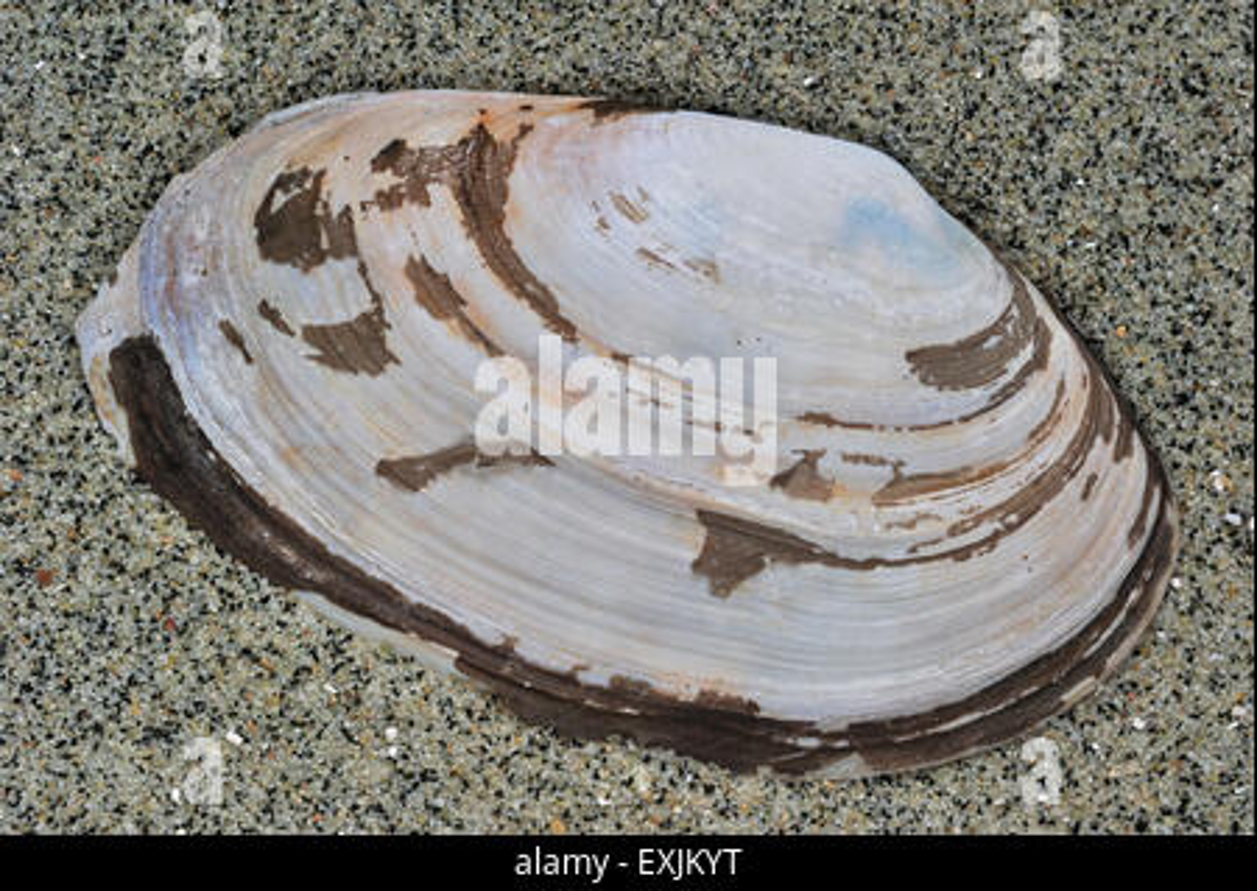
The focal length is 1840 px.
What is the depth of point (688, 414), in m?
0.151
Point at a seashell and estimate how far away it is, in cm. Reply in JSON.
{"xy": [641, 562], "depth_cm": 15.3}
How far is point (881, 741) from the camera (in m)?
0.159
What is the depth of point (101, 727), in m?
0.160
